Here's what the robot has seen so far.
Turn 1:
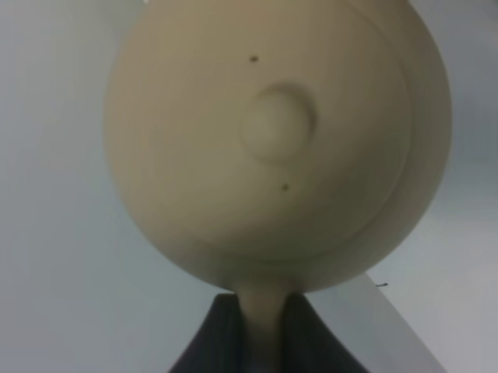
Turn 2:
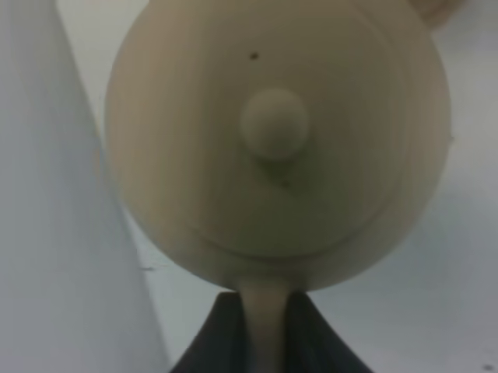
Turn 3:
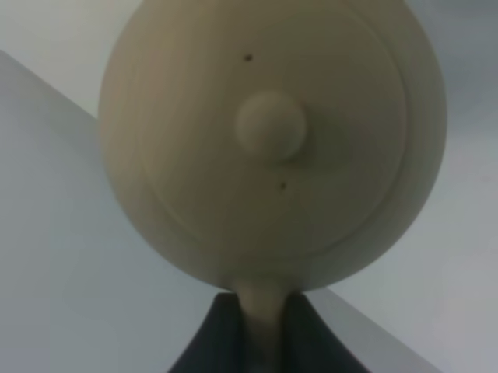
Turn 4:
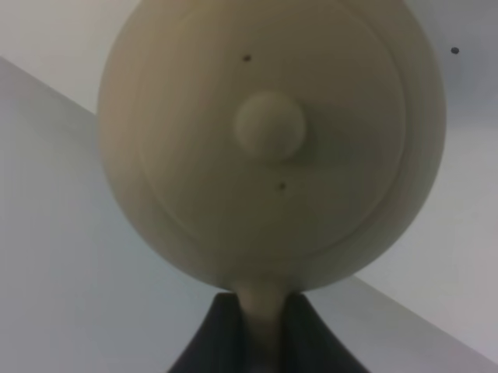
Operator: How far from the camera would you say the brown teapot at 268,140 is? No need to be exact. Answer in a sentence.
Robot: In this image, the depth of the brown teapot at 268,140 is roughly 9 cm.
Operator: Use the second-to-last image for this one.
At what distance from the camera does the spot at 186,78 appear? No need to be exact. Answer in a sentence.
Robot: The spot at 186,78 sits 9 cm from the camera.
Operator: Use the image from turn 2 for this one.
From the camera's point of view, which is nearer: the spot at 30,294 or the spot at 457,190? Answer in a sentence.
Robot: Between the spot at 30,294 and the spot at 457,190, the one more in the foreground is the spot at 457,190.
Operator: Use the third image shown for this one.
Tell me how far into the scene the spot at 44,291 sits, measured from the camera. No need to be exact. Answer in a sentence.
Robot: In camera coordinates, the spot at 44,291 has a depth of 31 cm.
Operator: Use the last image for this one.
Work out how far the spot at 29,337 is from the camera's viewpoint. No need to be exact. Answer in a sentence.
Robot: From the lens, the spot at 29,337 is about 30 cm away.
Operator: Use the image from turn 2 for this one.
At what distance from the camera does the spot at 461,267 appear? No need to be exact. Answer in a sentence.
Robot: The distance from the camera to the spot at 461,267 comes out to 20 cm.
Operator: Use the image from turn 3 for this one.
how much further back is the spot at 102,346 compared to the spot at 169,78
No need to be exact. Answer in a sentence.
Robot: Along the optical axis, the spot at 102,346 is offset behind the spot at 169,78 by 23 cm.
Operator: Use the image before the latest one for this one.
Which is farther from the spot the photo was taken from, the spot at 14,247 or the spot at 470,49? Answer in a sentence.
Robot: In terms of distance to the camera, between the spot at 14,247 and the spot at 470,49 the larger belongs to the spot at 14,247.
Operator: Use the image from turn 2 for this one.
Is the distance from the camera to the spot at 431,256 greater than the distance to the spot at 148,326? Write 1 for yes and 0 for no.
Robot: 0
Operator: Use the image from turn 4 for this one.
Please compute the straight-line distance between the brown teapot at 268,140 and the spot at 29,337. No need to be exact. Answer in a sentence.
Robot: From the brown teapot at 268,140 to the spot at 29,337 it is 28 cm.
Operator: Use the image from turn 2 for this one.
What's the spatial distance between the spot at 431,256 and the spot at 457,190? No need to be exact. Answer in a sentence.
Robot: Taking depth into account, the spot at 431,256 and the spot at 457,190 are 3 cm apart.
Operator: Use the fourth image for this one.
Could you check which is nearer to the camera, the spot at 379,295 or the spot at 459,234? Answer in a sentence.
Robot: Checking the spot at 379,295 against the spot at 459,234, the one with less depth is the spot at 459,234.
